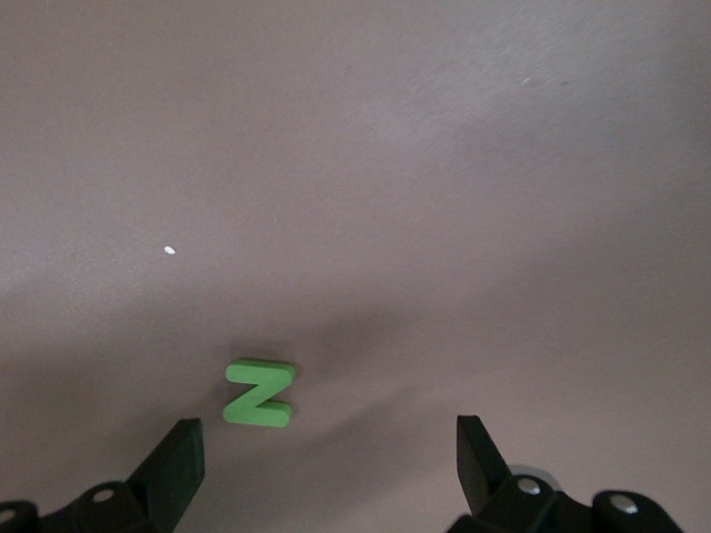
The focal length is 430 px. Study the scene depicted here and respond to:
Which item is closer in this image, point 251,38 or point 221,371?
point 251,38

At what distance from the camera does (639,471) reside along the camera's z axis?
224 millimetres

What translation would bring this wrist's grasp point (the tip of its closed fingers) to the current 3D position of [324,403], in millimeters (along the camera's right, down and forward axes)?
(-6, 8, 52)

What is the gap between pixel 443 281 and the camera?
20.9 cm

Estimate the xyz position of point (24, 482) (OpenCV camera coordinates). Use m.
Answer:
(-0.170, 0.110, 0.218)

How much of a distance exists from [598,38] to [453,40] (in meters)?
0.07

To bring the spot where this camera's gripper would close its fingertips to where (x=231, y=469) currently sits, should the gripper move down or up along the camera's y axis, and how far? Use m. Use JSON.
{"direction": "down", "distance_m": 0.044}

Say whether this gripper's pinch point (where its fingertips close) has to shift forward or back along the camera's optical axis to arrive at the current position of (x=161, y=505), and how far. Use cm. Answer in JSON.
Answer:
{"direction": "back", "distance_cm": 4.6}

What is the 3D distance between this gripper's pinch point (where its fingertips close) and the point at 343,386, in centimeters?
5.1

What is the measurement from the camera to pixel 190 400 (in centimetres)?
21.4

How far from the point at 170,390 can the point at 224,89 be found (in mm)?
148

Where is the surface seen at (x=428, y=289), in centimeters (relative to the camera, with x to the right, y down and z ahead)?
(3.4, 1.0, 20.9)

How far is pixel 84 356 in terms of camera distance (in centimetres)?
21.0

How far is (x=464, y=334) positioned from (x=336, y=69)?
5.50 inches

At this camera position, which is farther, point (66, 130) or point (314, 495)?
point (314, 495)

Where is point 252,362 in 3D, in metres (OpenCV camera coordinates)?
(-0.051, 0.046, 0.209)

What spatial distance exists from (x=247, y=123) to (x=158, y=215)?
60 mm

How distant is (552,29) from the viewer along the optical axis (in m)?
0.20

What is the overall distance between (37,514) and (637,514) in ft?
0.45

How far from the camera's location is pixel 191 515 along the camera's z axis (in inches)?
8.76

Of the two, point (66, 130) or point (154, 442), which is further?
point (154, 442)

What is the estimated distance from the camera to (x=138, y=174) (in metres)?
0.20

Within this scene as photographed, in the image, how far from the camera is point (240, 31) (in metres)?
0.19

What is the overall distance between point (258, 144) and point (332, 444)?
15.3cm

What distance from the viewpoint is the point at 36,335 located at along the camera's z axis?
0.21m
